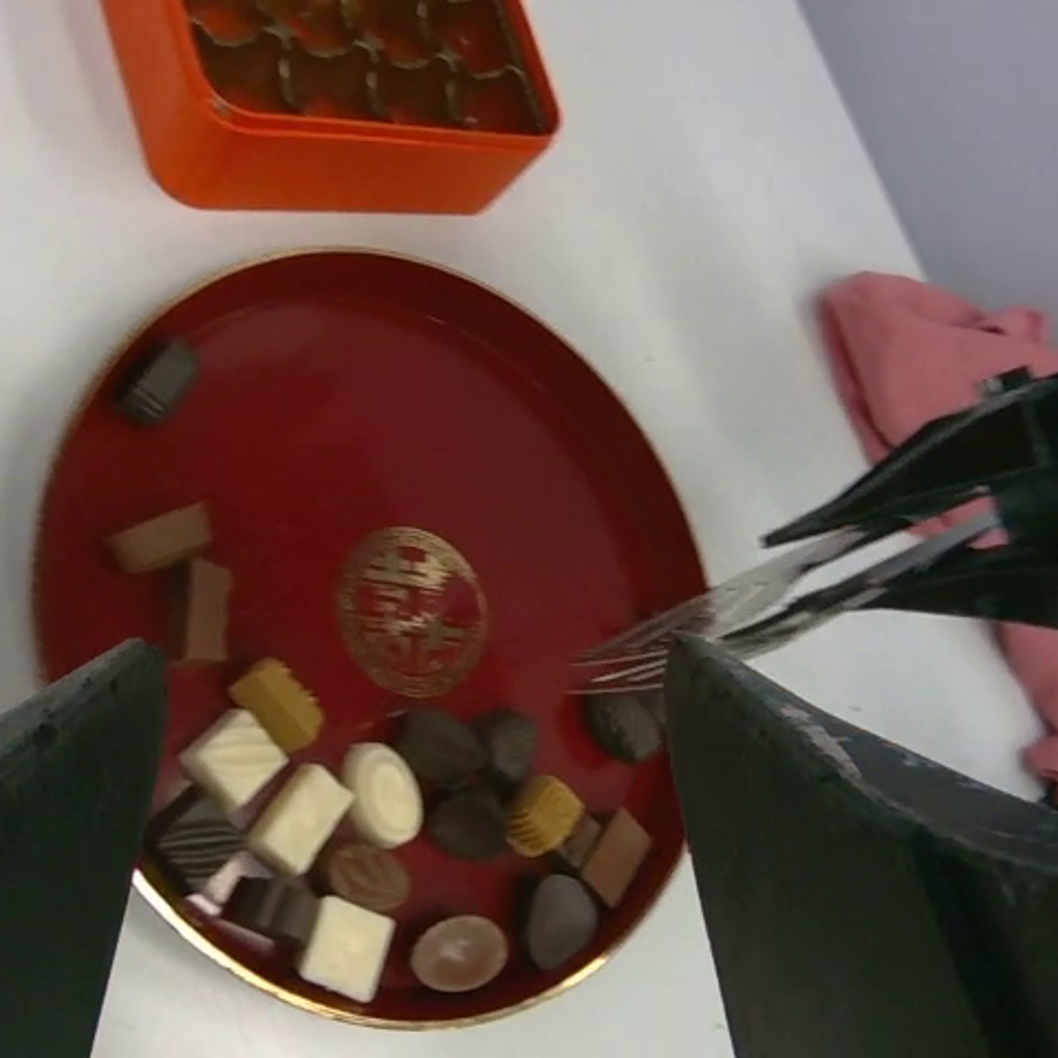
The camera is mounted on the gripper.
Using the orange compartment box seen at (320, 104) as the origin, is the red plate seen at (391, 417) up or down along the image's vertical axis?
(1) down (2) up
(1)
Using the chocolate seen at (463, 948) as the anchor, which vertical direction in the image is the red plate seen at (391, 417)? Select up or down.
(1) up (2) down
(1)
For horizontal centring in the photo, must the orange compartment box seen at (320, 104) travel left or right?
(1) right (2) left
(1)
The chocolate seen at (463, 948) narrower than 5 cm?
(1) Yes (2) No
(1)
